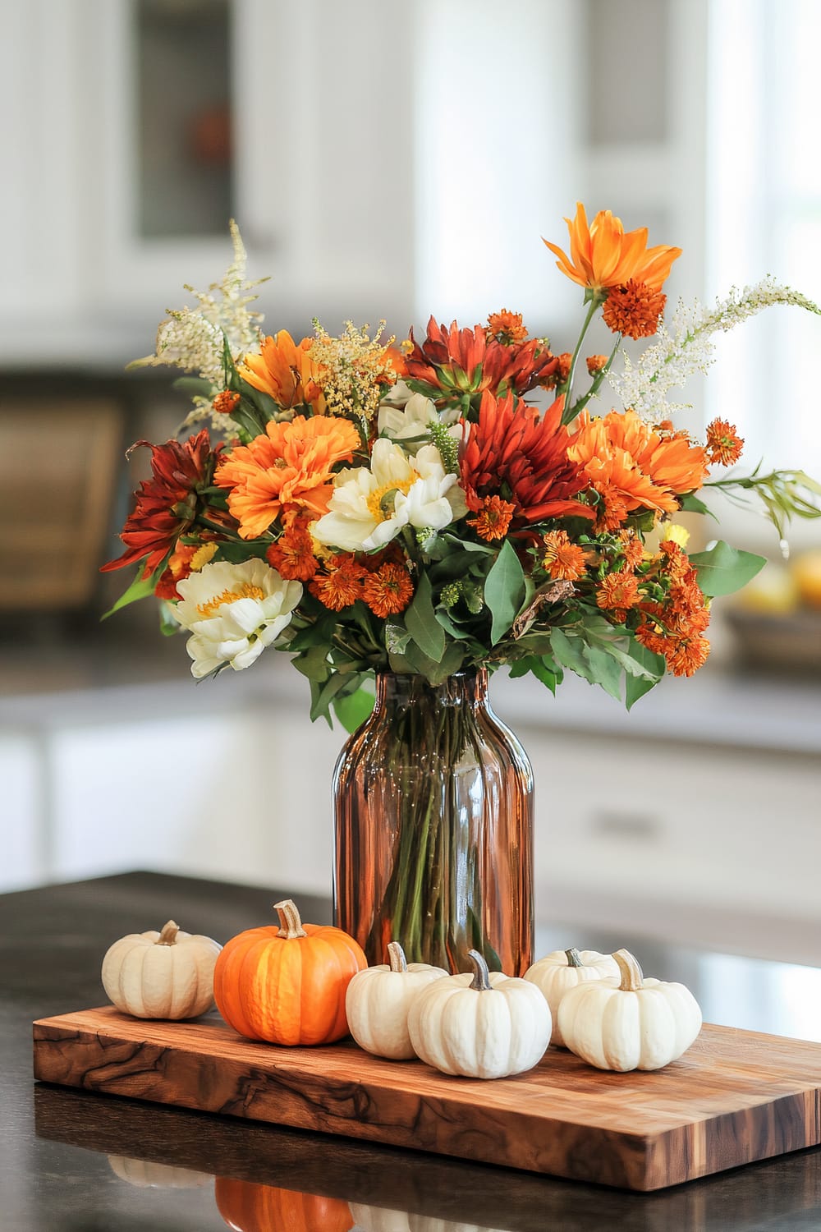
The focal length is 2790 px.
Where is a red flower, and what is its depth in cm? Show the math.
Position in the image: (476, 361)
Edge pixels: (406, 359), (557, 366)
Size in the image = sqrt((557 - 406)^2 + (366 - 359)^2) = 151 px
Actual size ≈ 8.9 cm
Distance = focal length * actual size / size in the image = 2790 * 8.9 / 151 = 164.4 cm
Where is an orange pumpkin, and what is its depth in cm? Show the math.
Position in the image: (287, 980)
Edge pixels: (214, 998), (367, 961)
Size in the image = sqrt((367 - 214)^2 + (998 - 961)^2) = 157 px
Actual size ≈ 9.1 cm
Distance = focal length * actual size / size in the image = 2790 * 9.1 / 157 = 161.7 cm
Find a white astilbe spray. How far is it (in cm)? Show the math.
Position in the image: (211, 324)
Edge pixels: (179, 367), (244, 245)
Size in the image = sqrt((244 - 179)^2 + (367 - 245)^2) = 138 px
Actual size ≈ 8.6 cm
Distance = focal length * actual size / size in the image = 2790 * 8.6 / 138 = 173.9 cm
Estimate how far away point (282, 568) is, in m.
1.616
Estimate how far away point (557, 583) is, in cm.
160.8
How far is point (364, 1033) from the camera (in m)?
1.602
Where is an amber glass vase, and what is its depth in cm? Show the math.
Position in the image: (434, 828)
Edge pixels: (422, 678), (447, 968)
Size in the image = sqrt((447 - 422)^2 + (968 - 678)^2) = 291 px
Actual size ≈ 17.4 cm
Distance = focal length * actual size / size in the image = 2790 * 17.4 / 291 = 166.8 cm
